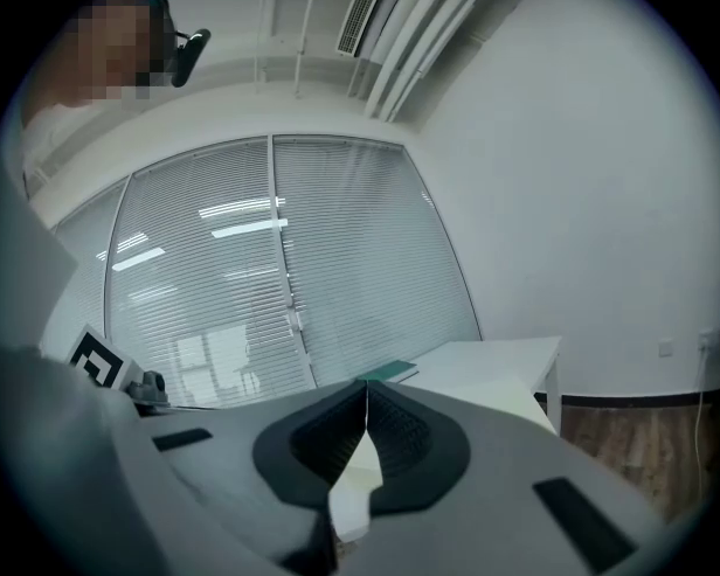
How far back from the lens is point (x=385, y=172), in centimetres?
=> 115.5 centimetres.
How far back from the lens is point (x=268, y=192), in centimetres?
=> 85.5 centimetres.
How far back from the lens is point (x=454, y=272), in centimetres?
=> 110.9 centimetres.
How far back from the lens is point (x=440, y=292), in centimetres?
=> 103.4 centimetres.
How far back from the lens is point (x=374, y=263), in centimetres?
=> 94.9 centimetres.
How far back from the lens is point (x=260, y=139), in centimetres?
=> 91.8 centimetres.
